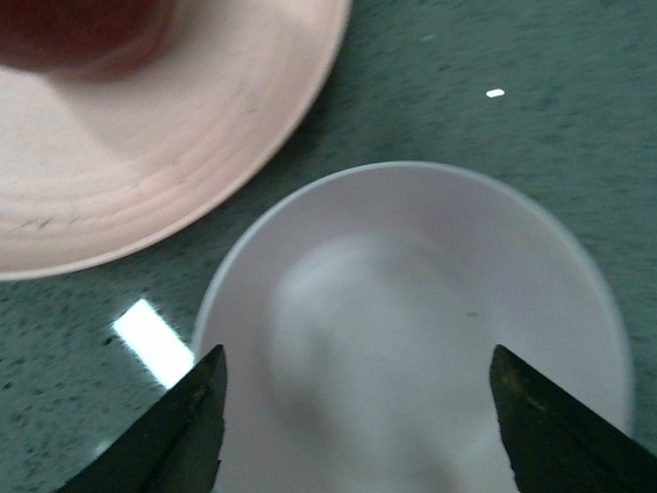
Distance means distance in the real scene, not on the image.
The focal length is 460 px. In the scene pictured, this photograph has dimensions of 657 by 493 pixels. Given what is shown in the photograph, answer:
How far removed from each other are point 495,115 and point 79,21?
0.149 m

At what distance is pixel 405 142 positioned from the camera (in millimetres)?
183

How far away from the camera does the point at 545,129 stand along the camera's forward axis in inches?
7.34

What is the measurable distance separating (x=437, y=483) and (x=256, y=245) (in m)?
0.106

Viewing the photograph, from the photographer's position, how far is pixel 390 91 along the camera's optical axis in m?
0.187

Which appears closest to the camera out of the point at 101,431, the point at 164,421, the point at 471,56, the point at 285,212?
the point at 164,421

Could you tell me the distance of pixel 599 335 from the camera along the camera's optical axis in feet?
0.414

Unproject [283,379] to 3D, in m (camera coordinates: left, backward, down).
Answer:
(0.016, -0.164, 0.048)

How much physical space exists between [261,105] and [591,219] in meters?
0.133

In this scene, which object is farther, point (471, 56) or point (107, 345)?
point (471, 56)

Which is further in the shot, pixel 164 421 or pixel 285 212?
pixel 285 212

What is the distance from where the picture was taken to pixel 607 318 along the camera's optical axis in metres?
0.124

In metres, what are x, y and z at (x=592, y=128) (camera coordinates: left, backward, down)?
(-0.105, -0.187, -0.047)

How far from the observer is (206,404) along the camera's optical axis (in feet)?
0.273

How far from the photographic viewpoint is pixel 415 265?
170 millimetres

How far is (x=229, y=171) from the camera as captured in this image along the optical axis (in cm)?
15.2

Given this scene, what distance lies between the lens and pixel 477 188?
0.129 metres

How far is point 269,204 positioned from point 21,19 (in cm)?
9.3

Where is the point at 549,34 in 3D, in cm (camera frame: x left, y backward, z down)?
(-9.1, -19.4, -8.7)

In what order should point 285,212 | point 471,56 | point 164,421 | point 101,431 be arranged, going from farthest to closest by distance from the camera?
point 471,56 > point 101,431 > point 285,212 > point 164,421

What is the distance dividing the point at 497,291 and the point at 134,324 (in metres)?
0.130

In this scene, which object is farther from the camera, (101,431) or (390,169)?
(101,431)

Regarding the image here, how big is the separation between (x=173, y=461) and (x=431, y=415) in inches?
4.54
